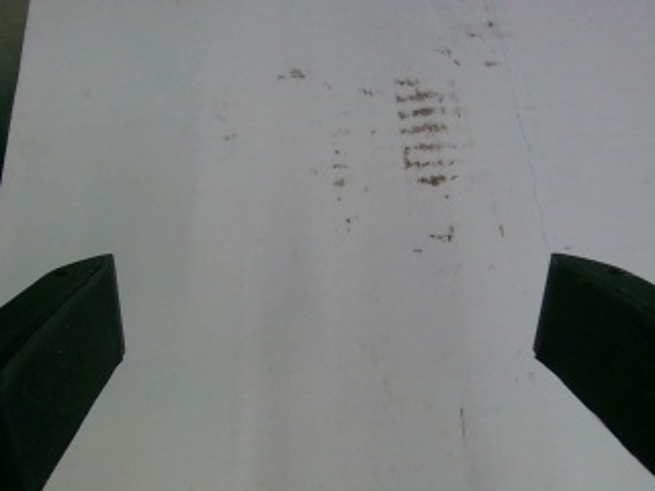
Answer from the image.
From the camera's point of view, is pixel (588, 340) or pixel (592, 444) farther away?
Pixel (592, 444) is more distant.
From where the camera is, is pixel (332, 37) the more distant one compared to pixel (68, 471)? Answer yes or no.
yes
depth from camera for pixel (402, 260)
Its depth is about 24.7 cm.
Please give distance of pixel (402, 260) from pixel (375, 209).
3.2 cm
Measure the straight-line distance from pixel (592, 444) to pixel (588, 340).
I get 18.9 cm.
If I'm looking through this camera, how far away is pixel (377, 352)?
Looks like 23.1 cm.
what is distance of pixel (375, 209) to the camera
Depth: 25.3 cm.
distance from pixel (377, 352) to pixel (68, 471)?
15.6 cm
